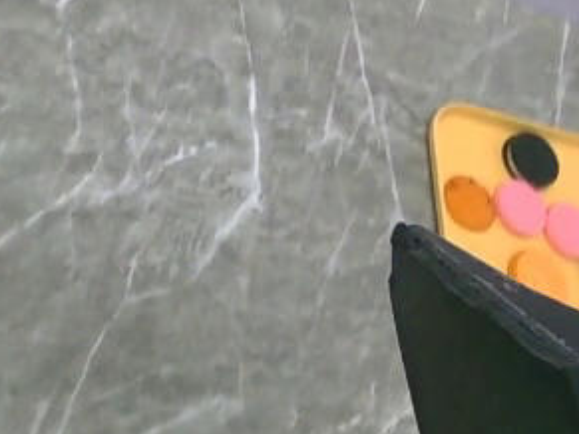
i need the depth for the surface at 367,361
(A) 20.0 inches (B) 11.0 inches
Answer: A
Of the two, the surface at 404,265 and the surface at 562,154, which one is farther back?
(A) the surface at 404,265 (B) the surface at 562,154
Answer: B
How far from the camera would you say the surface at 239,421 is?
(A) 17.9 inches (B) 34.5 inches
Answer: A
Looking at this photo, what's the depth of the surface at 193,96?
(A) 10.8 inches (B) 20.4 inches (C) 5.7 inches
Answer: B
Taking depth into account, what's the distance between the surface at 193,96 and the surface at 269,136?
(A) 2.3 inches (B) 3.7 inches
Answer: A
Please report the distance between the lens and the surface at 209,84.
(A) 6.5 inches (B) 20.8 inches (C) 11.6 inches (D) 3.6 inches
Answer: B
